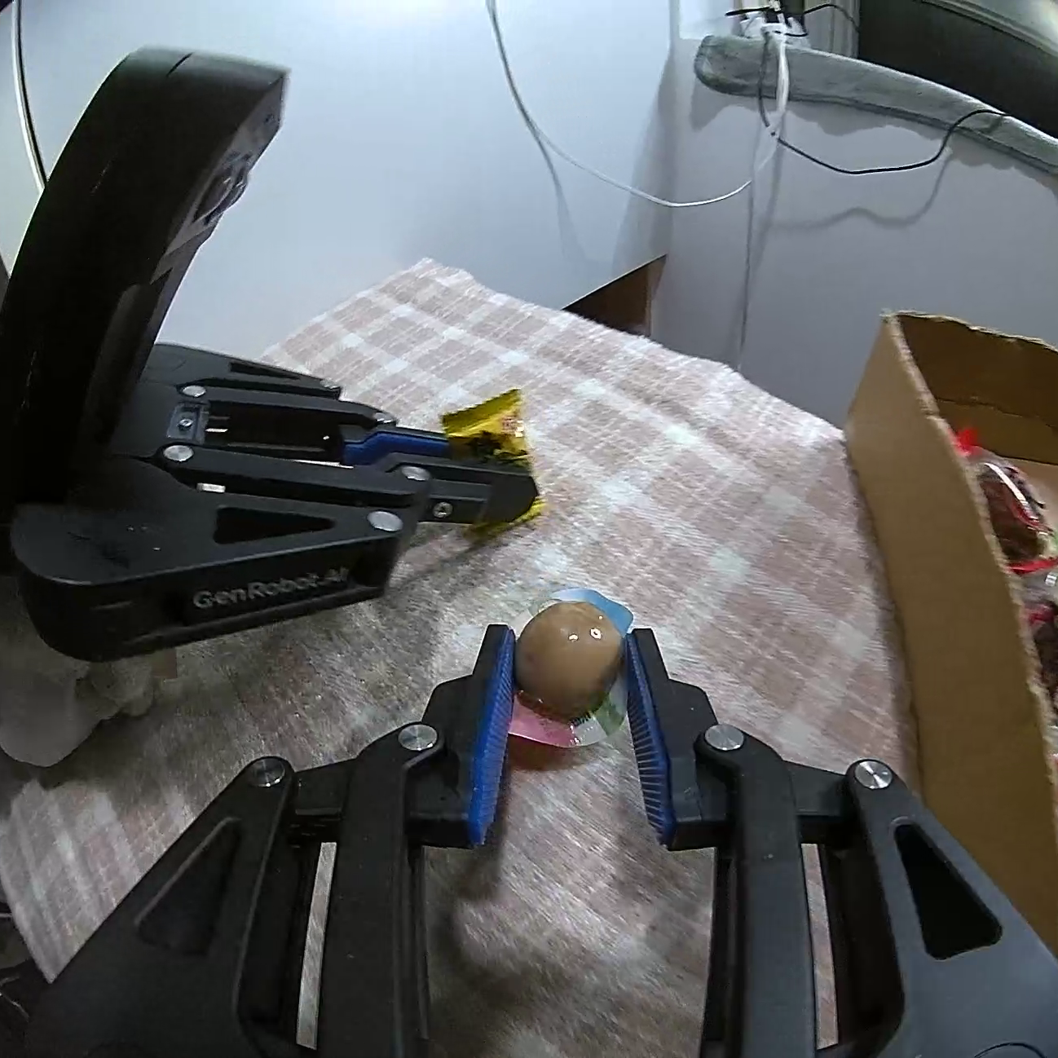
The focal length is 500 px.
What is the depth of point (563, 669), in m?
0.110
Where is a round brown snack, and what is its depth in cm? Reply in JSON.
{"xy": [570, 649], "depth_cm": 11.2}
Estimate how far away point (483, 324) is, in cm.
26.2
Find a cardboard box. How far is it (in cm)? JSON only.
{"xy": [937, 376], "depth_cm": 16.4}
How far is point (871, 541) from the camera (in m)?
0.160
